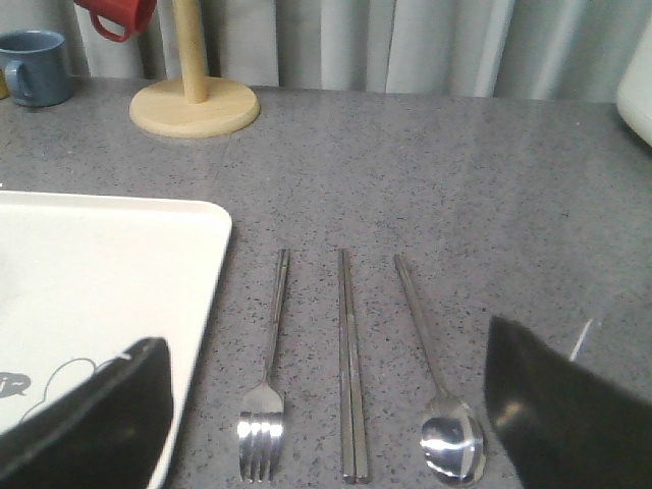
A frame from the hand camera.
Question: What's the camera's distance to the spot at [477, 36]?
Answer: Maybe 24.8 in.

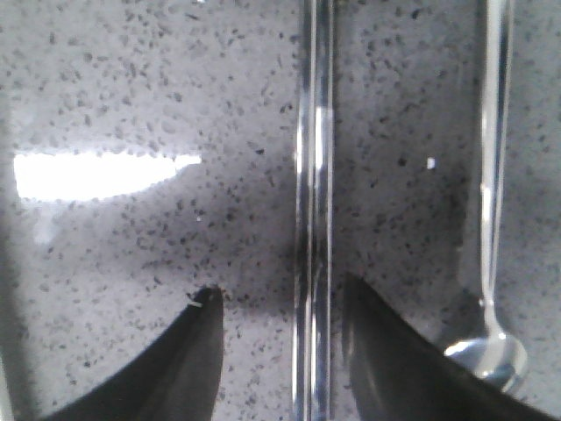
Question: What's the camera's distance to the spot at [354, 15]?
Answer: Maybe 4.7 in.

